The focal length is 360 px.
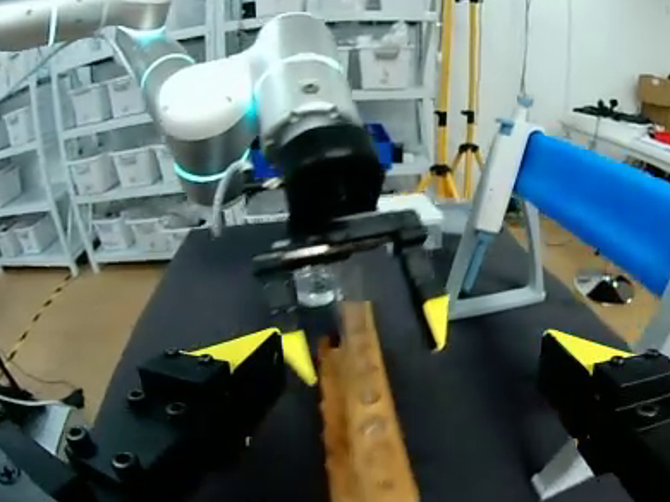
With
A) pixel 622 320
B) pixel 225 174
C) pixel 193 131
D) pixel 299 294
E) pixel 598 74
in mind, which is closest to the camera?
pixel 193 131

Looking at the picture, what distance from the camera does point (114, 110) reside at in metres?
1.77

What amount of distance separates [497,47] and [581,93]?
87.9cm

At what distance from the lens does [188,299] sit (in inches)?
22.78

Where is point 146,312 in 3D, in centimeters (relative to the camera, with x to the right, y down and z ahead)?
(-32.1, 10.8, 54.8)

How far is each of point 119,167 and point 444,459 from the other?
2.24 m

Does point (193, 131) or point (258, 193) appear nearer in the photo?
point (193, 131)

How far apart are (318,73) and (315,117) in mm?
55

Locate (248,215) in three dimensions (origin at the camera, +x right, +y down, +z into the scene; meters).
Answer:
(-0.521, -0.198, 2.117)

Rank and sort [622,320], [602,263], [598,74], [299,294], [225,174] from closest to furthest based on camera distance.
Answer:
[225,174] < [299,294] < [622,320] < [602,263] < [598,74]

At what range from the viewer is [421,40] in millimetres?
1939

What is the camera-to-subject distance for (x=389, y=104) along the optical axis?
7.378 feet

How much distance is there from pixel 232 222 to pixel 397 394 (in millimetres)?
1825

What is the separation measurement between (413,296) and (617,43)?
3.32 m

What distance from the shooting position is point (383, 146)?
180.8 centimetres

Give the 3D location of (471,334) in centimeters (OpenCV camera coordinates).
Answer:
(17.5, 11.4, 44.7)

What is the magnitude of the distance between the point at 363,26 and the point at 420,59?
1.434 feet

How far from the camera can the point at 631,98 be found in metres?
2.19

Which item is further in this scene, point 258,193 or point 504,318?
point 258,193

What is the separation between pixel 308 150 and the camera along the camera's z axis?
21.4 centimetres

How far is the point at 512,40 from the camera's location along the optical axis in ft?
6.62

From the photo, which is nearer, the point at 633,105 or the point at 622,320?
the point at 622,320

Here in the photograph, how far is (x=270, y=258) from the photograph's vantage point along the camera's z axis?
261mm
